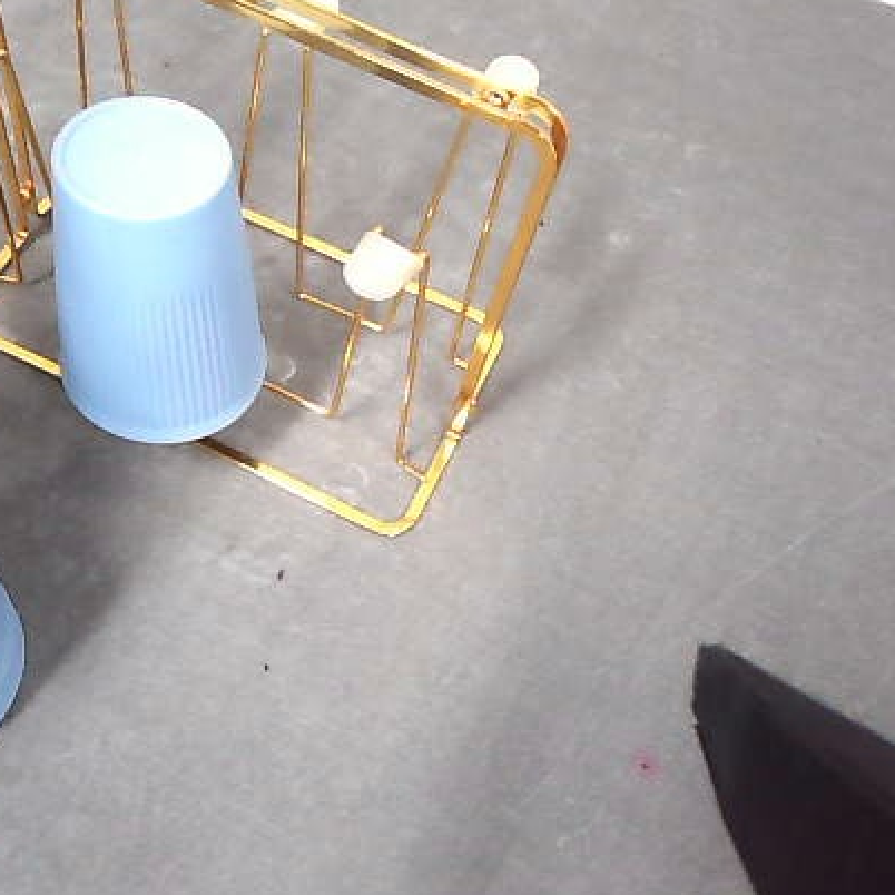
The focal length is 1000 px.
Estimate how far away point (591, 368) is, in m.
0.479
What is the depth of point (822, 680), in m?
0.408
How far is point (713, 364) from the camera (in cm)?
48.6
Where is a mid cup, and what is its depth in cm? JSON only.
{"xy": [148, 279], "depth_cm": 32.3}
